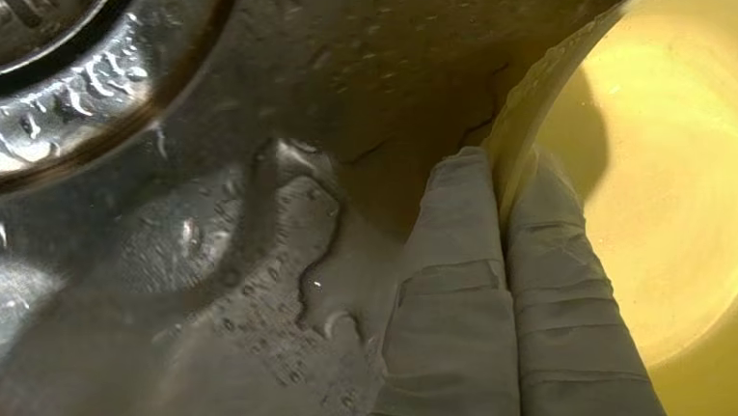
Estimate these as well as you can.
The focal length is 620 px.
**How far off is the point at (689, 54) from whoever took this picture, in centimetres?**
Approximately 16.4 cm.

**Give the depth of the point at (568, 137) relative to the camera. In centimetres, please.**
Approximately 17.3 cm.

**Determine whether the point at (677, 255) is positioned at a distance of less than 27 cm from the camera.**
Yes.

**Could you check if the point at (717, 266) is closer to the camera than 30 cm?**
Yes.

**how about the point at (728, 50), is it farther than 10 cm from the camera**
Yes.

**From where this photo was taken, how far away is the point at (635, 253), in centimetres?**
Approximately 18.1 cm.

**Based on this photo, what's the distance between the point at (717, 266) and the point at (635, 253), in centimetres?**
Approximately 2.8 cm.

